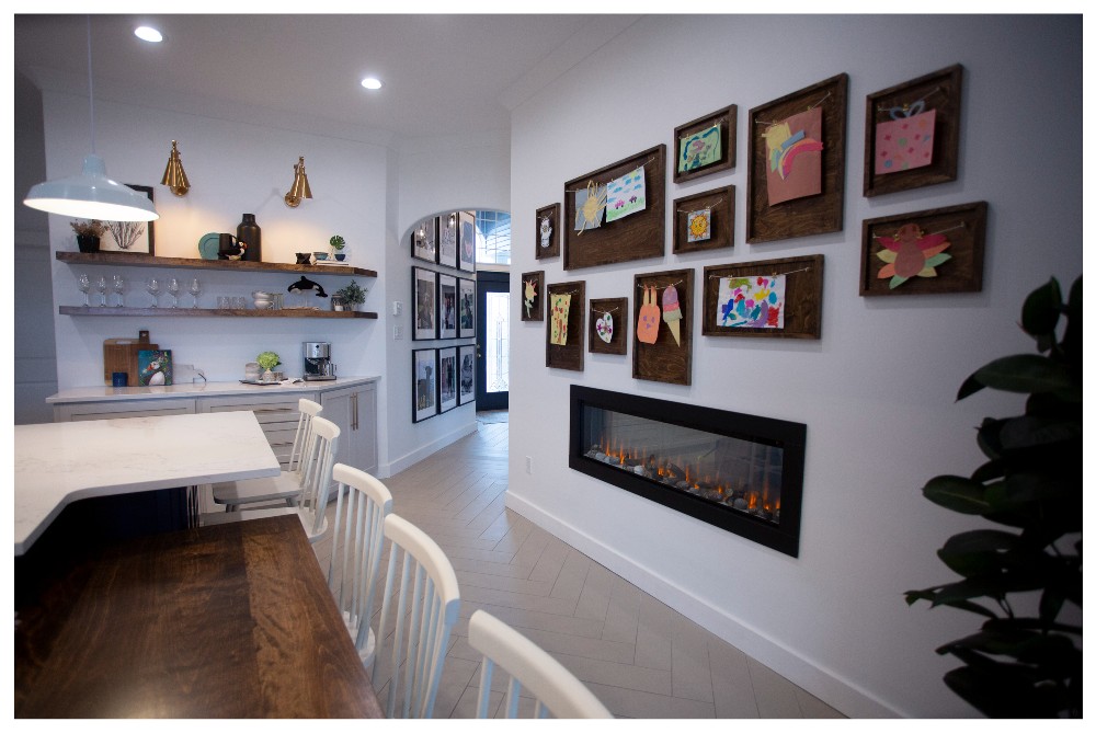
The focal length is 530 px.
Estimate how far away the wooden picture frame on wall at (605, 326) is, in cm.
287.5
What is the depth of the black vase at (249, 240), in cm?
401.6
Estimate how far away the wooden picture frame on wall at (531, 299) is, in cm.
350.2
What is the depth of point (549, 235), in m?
3.330
